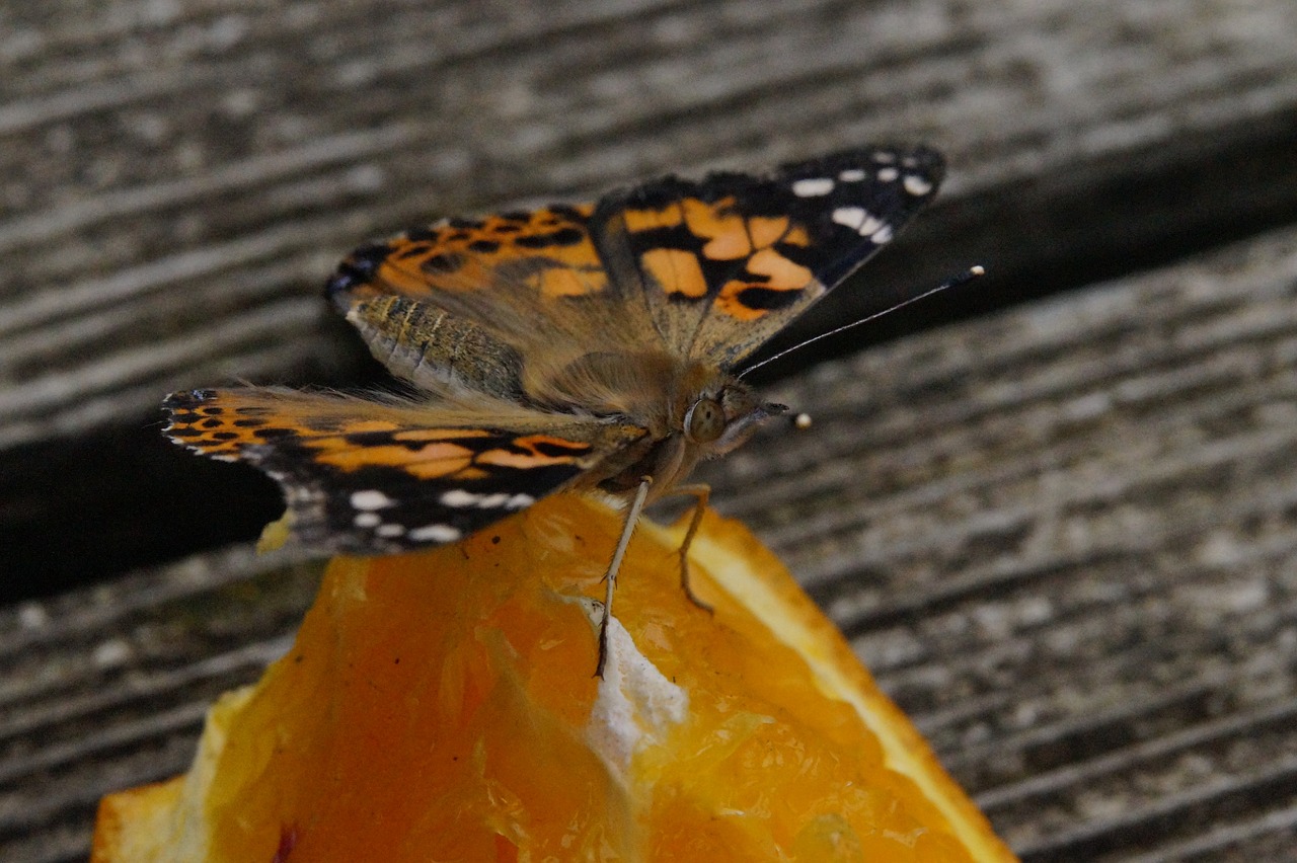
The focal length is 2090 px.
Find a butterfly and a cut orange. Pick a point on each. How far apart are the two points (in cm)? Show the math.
Butterfly: pixel (559, 354), depth ≈ 15.6 cm
Cut orange: pixel (547, 736), depth ≈ 11.7 cm
Gap across the image ≈ 2.3 cm
Depth gap = 15.6 - 11.7 = 3.9 cm
Distance = sqrt(gap across the image^2 + depth gap^2) = sqrt(2.3^2 + 3.9^2) = 4.5 cm
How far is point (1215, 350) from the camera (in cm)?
17.2
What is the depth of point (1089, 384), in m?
0.173
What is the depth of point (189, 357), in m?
0.170
